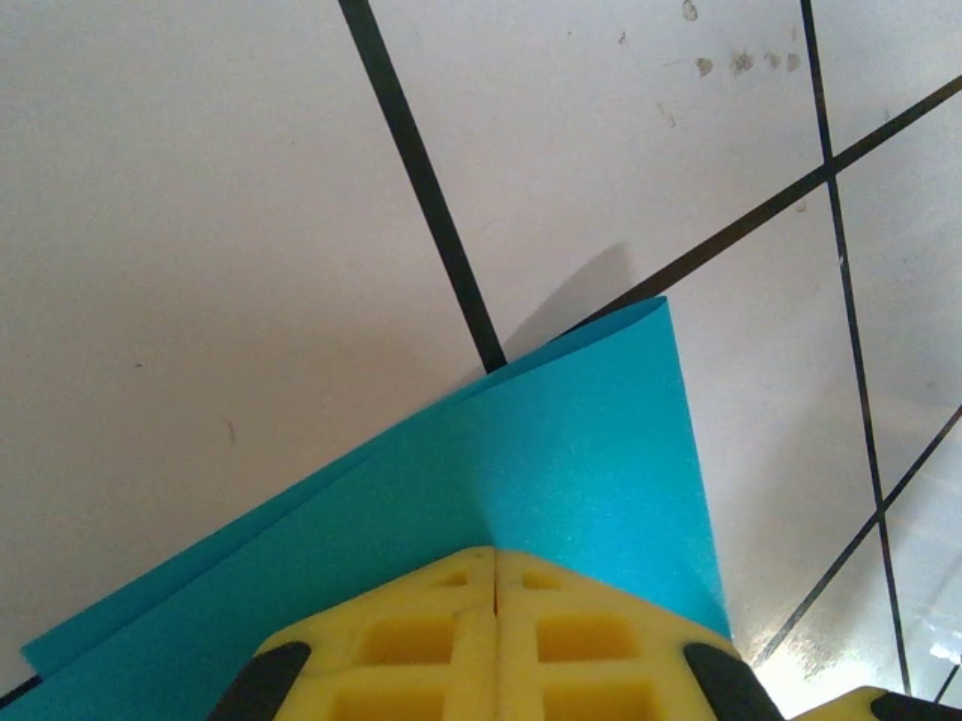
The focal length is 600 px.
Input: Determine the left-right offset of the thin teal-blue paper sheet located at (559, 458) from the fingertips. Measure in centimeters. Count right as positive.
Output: 1.2
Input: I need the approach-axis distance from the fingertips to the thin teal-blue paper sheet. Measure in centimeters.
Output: 1.2
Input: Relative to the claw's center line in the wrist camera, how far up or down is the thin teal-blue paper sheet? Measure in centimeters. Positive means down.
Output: -1.5
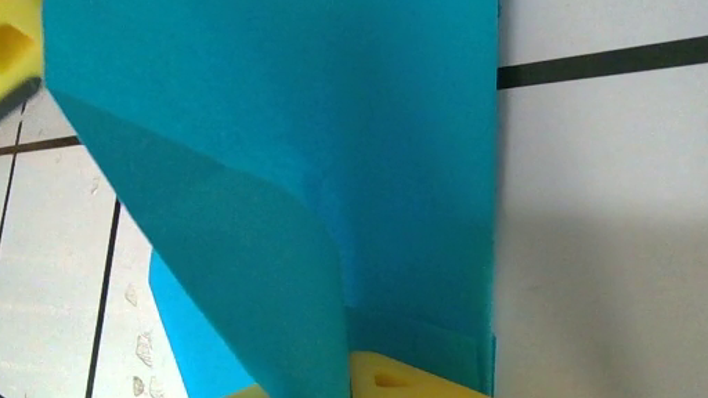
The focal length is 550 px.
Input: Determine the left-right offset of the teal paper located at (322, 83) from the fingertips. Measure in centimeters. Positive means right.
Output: -0.5
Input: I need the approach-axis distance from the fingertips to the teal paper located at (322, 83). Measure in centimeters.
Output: 4.5
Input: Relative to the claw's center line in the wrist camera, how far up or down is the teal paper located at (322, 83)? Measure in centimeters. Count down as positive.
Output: -4.0
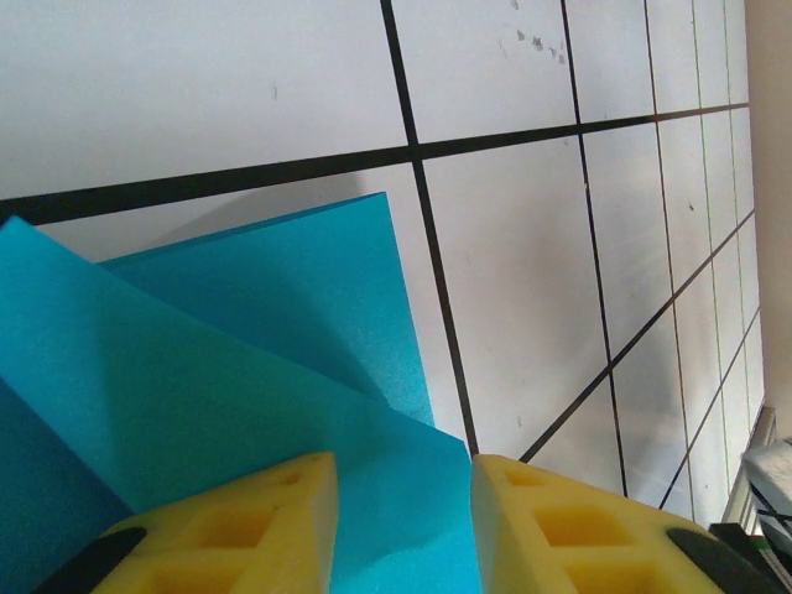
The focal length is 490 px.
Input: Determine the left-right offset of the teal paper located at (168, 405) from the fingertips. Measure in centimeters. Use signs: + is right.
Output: -3.4
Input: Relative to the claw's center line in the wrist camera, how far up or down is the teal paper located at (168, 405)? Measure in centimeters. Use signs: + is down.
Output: -2.7
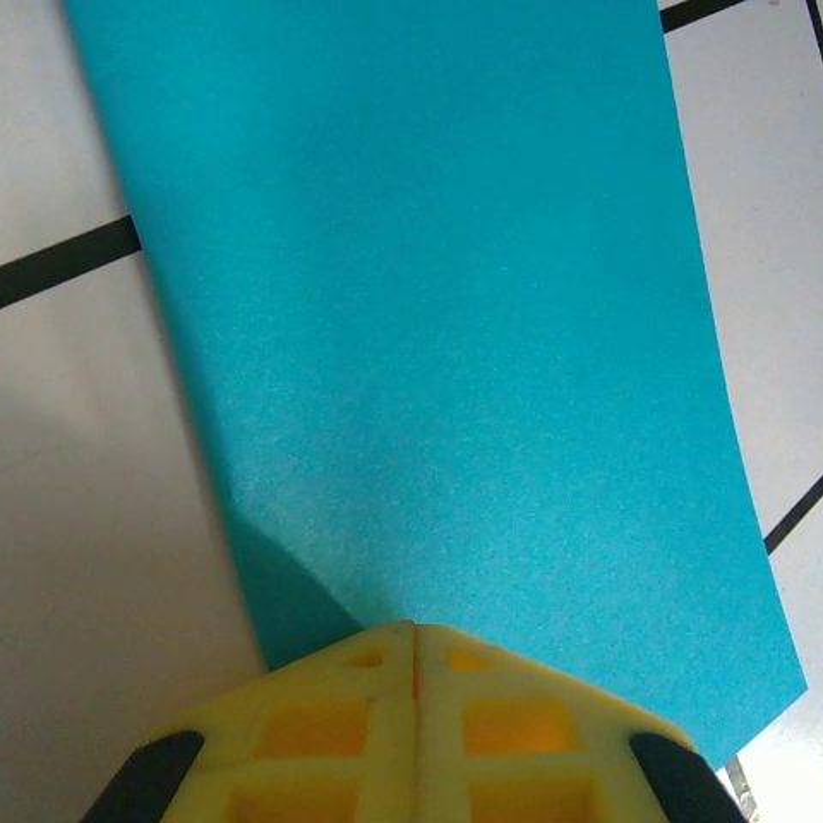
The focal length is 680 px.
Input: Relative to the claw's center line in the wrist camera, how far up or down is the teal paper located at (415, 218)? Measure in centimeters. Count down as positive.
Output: -5.5
